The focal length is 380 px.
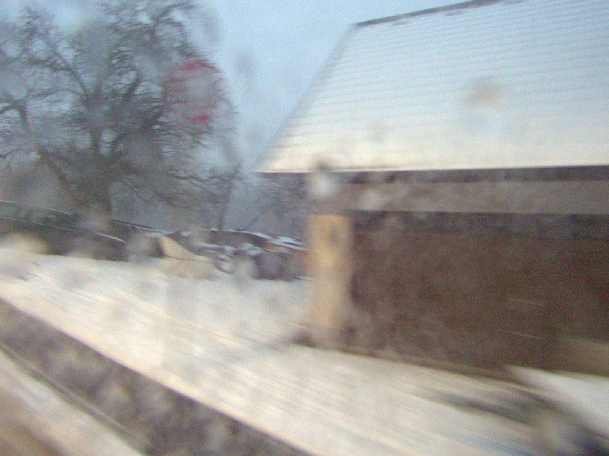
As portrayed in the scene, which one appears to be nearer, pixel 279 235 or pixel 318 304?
pixel 318 304

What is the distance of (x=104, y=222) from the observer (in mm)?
14359

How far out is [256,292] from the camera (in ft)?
31.7

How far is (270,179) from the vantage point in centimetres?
573

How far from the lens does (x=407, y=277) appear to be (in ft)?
19.2

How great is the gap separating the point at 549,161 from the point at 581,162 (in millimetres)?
289

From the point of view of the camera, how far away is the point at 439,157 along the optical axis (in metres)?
4.89

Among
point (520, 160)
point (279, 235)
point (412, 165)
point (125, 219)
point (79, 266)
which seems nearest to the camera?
point (520, 160)

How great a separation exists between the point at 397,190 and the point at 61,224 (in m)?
10.2

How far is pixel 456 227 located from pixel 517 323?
148 centimetres

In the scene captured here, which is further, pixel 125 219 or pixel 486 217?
pixel 125 219

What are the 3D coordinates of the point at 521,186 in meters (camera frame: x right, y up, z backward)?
(2.84, 0.52, -5.10)

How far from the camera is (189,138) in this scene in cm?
351

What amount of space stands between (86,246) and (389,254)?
9.77 m

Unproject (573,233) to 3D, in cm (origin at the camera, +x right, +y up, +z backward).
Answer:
(348, -8, -506)

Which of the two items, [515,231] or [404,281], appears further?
[404,281]

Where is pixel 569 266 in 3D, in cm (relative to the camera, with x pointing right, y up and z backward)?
(345, -48, -508)

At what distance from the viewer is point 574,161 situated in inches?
168

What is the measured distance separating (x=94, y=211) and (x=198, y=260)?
6.86 metres

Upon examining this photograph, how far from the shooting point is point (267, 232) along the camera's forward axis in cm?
1857

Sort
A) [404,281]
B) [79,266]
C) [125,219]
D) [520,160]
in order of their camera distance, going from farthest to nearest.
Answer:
[125,219] → [79,266] → [404,281] → [520,160]

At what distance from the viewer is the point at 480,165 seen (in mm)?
4627

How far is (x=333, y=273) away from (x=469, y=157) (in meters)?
2.53
